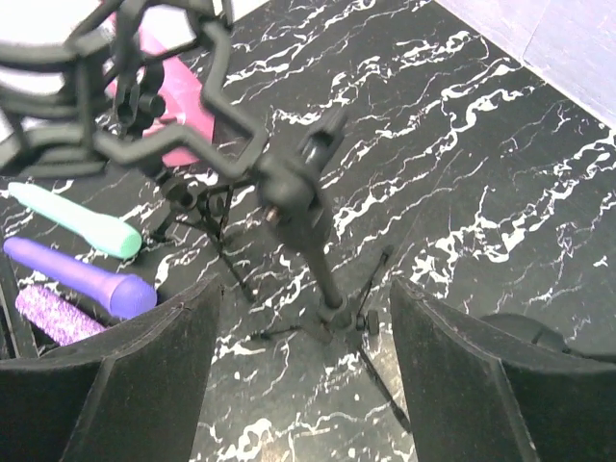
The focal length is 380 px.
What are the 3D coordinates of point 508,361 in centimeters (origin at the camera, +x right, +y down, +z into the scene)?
(3.6, 2.3, 6.8)

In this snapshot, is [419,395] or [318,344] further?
[318,344]

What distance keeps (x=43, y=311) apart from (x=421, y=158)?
0.475 meters

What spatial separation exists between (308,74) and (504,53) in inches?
10.47

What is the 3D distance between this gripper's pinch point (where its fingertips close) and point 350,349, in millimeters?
263

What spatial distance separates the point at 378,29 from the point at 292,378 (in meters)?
0.494

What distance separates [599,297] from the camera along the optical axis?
1.208 ft

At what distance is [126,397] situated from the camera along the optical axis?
72 millimetres

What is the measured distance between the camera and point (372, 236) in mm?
432

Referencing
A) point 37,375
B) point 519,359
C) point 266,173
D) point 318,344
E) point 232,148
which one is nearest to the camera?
point 37,375

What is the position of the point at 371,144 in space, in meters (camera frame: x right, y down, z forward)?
(0.079, -0.114, 0.478)

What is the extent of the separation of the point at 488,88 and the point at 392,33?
0.164m

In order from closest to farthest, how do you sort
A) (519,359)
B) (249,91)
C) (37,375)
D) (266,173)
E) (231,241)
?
(37,375) → (519,359) → (266,173) → (231,241) → (249,91)

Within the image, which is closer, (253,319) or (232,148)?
(253,319)

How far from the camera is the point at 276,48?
57.2 cm

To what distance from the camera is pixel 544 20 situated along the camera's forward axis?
434 mm

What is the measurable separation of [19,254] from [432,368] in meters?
0.545

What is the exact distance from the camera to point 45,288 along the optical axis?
45.7cm

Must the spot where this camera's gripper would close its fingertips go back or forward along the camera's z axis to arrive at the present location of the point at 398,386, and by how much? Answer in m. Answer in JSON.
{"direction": "forward", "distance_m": 0.219}

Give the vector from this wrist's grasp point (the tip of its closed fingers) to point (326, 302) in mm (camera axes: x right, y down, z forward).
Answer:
(13, 23, 89)

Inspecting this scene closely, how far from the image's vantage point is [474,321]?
98mm

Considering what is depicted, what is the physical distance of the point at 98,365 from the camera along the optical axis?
0.064 meters

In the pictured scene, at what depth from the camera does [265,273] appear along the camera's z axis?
43.7cm

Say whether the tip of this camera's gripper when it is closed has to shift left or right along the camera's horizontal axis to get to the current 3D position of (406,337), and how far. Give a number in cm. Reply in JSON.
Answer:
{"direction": "right", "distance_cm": 3.3}

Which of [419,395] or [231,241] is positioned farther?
[231,241]

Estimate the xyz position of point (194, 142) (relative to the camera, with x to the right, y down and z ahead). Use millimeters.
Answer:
(-31, -25, 103)

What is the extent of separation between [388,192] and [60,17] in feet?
1.684
